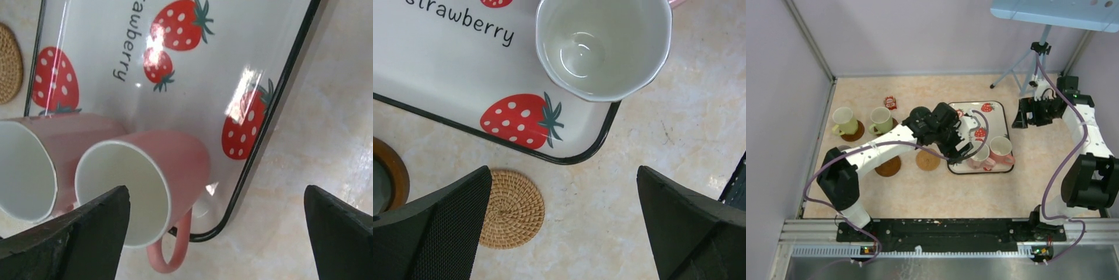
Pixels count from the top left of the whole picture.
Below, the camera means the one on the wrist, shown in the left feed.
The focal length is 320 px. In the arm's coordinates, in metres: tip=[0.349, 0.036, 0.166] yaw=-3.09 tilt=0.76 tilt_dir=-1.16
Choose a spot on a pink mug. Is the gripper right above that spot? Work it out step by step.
Pink mug: pixel (163, 169)
Spot straight below the gripper: (271, 146)
Error right in the image ≈ -0.055 m
Error up in the image ≈ -0.004 m
Image right, in the arm's axes = (cos(yaw), sin(yaw)) = (cos(-3.09), sin(-3.09)) = (-0.999, -0.052)
Image up, in the arm's axes = (-sin(yaw), cos(yaw)) = (0.052, -0.999)
Move = error right · image right + error up · image up = -0.055 · (-0.999, -0.052) + (-0.004) · (0.052, -0.999) = (0.055, 0.007) m
Target = tip + move = (0.349, 0.036) + (0.055, 0.007) = (0.404, 0.043) m
Length of the move = √(0.055² + 0.007²) = 0.055 m
Lined up (within 0.02 m)? 0.055 ≥ 0.02, so no
